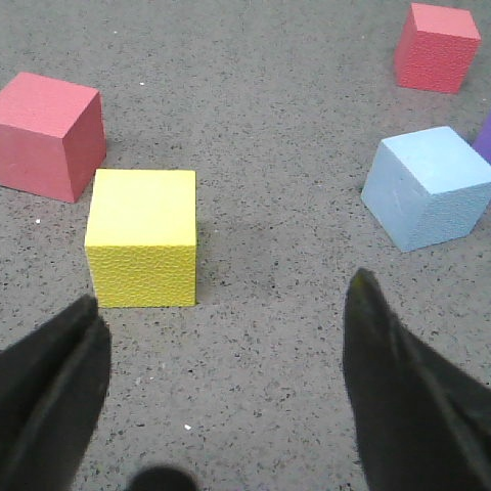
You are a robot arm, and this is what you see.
Prompt: Which way should the yellow cube at (140,237) slide to get farther from the centre of the photo, right or left?
Response: left

Prompt: Suppose a pointer is wrongly resting on the yellow cube at (140,237) instead of the dark pink cube at (40,125). To fix it, should it slide right or left in the picture?
Response: left

Prompt: After a pan to centre the dark pink cube at (40,125) that goes twice as far as needed, on which side of centre does the dark pink cube at (40,125) end up, left or right?
Response: right

